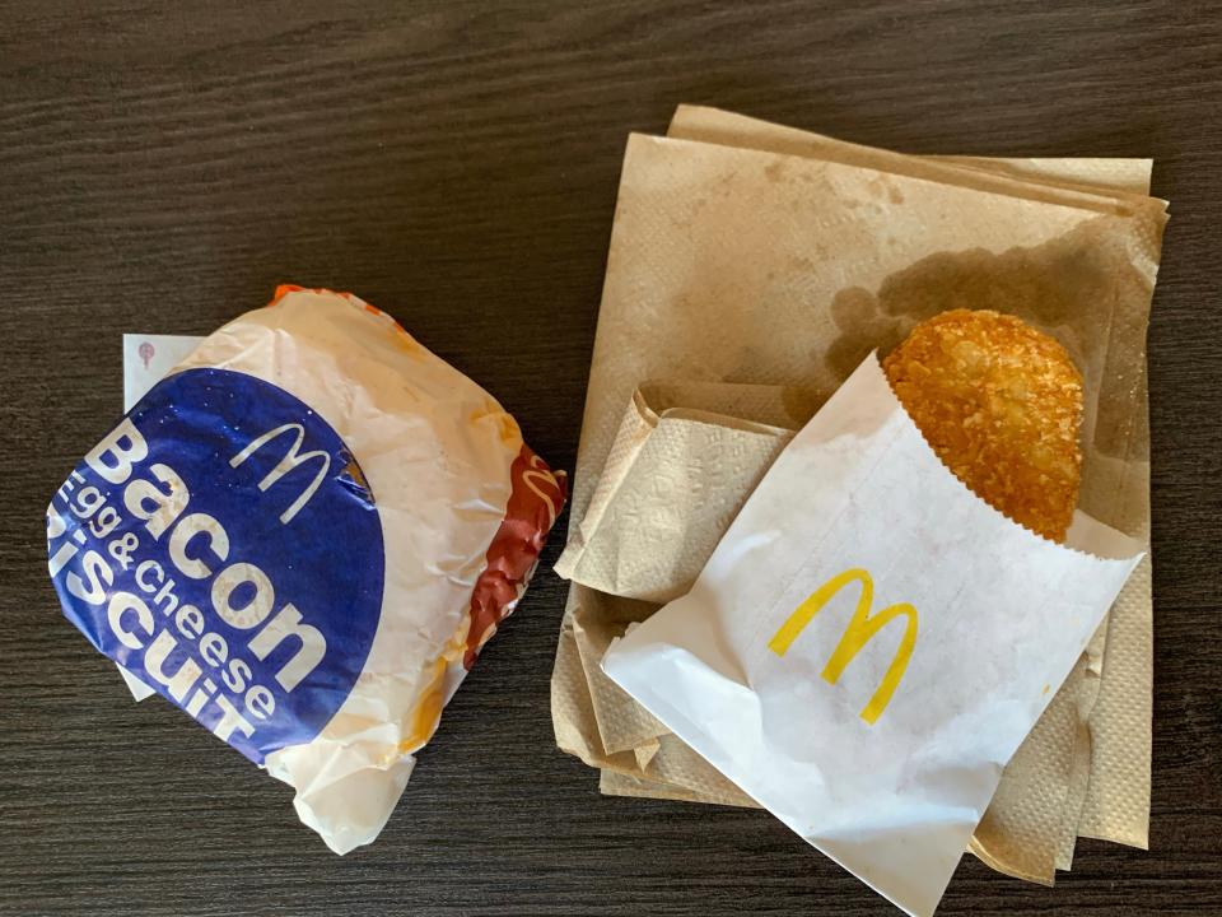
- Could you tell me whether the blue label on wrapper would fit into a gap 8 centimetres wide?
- No
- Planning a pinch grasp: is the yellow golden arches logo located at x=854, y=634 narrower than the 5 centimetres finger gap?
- Yes
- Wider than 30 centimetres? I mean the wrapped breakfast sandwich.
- No
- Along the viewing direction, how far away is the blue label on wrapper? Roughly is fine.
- 33 centimetres
